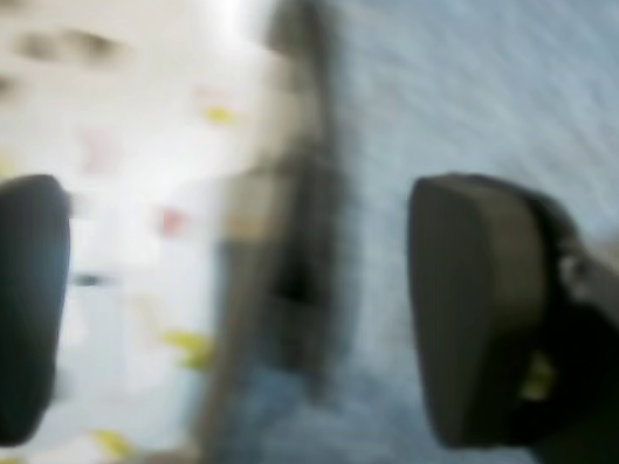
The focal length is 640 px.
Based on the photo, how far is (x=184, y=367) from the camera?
169 mm

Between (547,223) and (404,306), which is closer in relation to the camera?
(547,223)

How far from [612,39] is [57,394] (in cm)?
16.9

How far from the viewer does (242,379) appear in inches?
6.83

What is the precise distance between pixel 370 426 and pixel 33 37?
0.447 feet

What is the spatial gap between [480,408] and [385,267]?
0.088 meters

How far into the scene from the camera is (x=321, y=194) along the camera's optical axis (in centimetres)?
16.4

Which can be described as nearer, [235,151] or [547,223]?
[547,223]

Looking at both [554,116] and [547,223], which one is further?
[554,116]

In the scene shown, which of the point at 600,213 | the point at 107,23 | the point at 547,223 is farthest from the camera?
the point at 600,213

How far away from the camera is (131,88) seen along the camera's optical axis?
146 mm

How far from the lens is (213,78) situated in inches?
5.91

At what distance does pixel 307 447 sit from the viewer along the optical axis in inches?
7.27

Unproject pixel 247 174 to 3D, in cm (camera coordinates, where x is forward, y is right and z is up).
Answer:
(15.8, -1.6, 1.4)

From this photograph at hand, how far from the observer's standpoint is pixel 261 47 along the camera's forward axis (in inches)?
5.94

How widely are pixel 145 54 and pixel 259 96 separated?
1.11 inches

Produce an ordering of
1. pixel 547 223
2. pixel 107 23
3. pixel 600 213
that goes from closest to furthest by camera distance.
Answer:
pixel 547 223 < pixel 107 23 < pixel 600 213

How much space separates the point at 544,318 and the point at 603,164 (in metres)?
0.114

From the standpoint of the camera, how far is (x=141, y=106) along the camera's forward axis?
0.484 ft

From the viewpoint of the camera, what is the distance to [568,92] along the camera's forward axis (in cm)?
17.1

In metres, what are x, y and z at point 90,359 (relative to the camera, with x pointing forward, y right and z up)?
(0.161, -0.058, -0.033)

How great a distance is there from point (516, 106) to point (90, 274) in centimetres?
11.6

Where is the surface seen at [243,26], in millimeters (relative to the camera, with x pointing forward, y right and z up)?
(149, -16, 48)
